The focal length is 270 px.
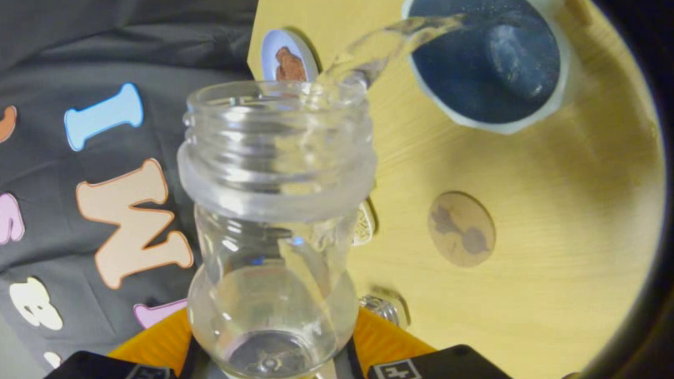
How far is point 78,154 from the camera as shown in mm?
537

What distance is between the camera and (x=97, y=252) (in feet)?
1.752

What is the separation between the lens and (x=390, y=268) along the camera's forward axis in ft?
1.377

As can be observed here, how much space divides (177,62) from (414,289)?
918 millimetres

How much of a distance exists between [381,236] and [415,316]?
0.163 m

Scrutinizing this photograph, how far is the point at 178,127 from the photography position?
2.177 ft

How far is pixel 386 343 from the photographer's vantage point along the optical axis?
9.5 cm

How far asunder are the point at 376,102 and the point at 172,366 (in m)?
0.319

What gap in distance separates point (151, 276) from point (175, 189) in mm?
297

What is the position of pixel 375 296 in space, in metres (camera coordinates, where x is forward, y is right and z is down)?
(0.398, 0.068, 0.190)

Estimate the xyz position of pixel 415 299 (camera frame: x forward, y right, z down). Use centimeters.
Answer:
(37.2, 12.7, 18.5)

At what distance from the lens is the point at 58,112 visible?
0.502 meters

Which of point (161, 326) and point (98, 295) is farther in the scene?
point (98, 295)

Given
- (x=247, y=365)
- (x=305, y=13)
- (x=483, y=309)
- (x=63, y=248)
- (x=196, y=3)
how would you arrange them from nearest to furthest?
(x=247, y=365)
(x=483, y=309)
(x=305, y=13)
(x=63, y=248)
(x=196, y=3)

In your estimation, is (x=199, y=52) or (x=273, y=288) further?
(x=199, y=52)

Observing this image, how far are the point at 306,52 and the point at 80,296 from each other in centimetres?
95.2

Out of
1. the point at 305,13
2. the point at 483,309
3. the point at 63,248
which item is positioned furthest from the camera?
the point at 63,248

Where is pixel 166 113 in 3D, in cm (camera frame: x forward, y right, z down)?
(65.2, -48.1, -26.1)

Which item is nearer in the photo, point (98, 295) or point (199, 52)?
point (98, 295)

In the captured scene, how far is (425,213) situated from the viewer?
30.0 cm

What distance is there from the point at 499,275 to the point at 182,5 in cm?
110.9

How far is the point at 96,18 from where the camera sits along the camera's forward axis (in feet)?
1.528

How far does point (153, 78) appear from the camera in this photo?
2.084ft
